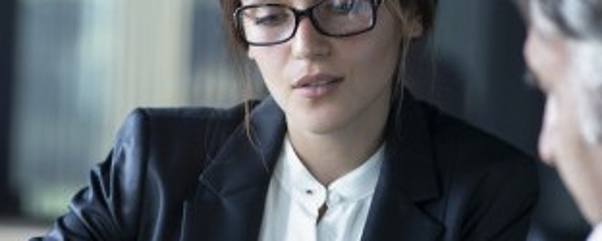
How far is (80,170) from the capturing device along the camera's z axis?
4.45 meters

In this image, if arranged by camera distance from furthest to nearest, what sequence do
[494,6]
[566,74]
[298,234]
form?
[494,6] → [298,234] → [566,74]

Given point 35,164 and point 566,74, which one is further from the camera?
point 35,164

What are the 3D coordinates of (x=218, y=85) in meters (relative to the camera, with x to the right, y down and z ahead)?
(-0.21, -0.09, 4.33)

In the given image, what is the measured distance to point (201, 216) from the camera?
1.80m

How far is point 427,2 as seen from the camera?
1.84 meters

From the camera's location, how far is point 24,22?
4440mm

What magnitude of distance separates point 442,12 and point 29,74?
43.3 inches

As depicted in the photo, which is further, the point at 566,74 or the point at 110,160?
the point at 110,160

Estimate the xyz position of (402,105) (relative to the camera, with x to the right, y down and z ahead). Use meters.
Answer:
(0.11, -0.02, 1.86)

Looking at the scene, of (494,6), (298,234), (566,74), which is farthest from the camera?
(494,6)

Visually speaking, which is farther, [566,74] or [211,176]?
[211,176]

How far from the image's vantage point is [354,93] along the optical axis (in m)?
1.76

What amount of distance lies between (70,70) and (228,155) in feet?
8.69

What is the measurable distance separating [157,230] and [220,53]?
2.55 metres

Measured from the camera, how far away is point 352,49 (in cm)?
174

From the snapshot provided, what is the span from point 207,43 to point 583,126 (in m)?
3.32

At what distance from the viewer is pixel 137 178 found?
5.94 feet

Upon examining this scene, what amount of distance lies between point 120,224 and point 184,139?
117 millimetres

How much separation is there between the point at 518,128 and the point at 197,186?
2476 mm

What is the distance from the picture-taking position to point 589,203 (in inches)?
43.0

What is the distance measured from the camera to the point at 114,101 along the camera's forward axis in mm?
4409

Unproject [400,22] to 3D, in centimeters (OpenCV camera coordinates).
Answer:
(11, -10, 180)
